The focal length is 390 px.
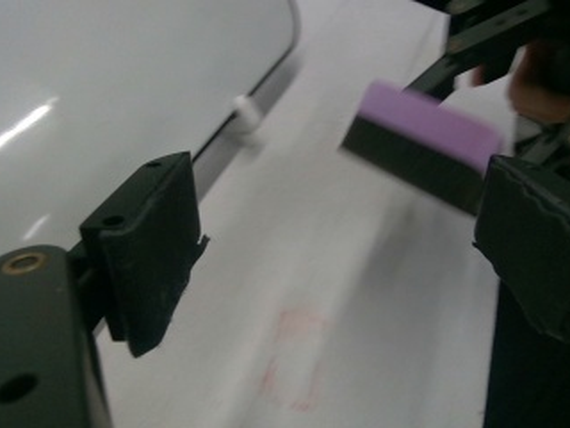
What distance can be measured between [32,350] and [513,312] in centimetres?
24.8

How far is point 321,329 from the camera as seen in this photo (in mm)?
204

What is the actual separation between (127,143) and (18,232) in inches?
2.35

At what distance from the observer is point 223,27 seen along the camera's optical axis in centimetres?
24.0

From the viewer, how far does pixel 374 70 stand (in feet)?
1.142

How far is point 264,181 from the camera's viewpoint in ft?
0.838

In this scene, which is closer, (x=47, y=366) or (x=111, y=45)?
(x=47, y=366)

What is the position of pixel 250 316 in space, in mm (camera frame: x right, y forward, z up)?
(-18, 202, -53)

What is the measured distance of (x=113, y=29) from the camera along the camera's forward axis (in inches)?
7.33

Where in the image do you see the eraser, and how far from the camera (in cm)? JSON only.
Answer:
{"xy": [423, 134], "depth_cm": 14.1}

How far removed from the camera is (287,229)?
0.237 meters

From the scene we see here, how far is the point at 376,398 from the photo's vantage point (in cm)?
18.8

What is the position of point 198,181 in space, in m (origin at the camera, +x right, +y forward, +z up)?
(-0.053, 0.246, 0.021)

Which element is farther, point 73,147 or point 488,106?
point 488,106

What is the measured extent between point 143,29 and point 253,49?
8.2 cm

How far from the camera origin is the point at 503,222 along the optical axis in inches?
3.59

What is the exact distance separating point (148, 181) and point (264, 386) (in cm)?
13.1

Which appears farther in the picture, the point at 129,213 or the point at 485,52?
the point at 485,52
